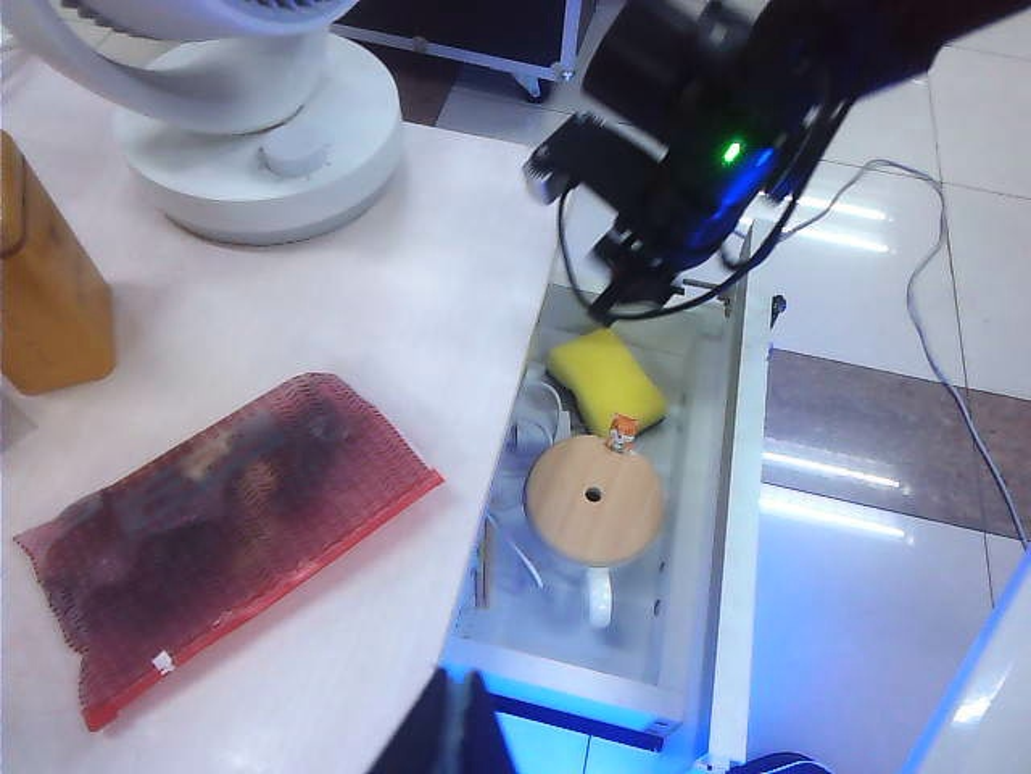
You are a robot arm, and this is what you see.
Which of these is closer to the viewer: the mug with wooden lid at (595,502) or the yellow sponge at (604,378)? The mug with wooden lid.
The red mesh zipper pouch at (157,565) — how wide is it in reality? 10.3 cm.
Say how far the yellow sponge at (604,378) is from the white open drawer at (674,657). 24.8 cm.
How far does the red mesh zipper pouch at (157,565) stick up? 3.8 cm.
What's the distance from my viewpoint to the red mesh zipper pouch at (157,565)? 38.1 cm.
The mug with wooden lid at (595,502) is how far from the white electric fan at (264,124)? 36.0 cm.
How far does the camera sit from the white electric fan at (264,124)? 52.2 cm.
